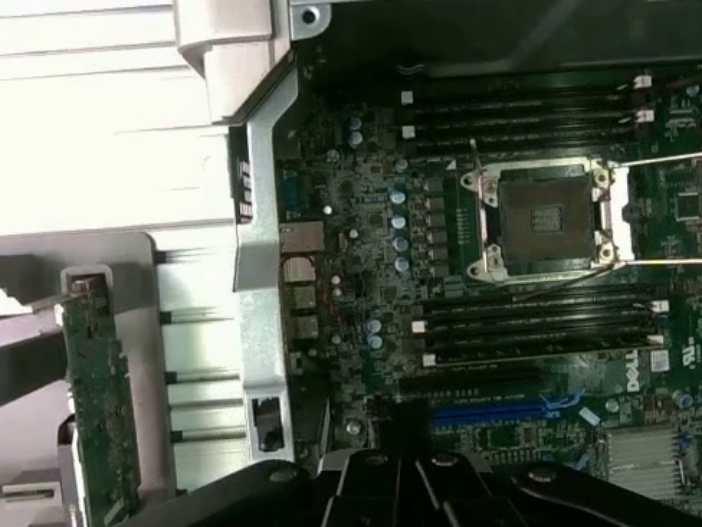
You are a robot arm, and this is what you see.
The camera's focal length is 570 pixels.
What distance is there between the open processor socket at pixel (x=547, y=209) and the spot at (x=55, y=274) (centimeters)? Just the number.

31.7

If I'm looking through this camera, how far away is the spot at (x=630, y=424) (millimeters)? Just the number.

357

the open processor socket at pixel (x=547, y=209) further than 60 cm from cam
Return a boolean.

False

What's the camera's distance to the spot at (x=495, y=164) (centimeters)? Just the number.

34.8

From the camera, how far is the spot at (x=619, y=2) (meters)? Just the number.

0.240

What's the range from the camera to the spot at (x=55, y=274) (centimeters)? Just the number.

37.0

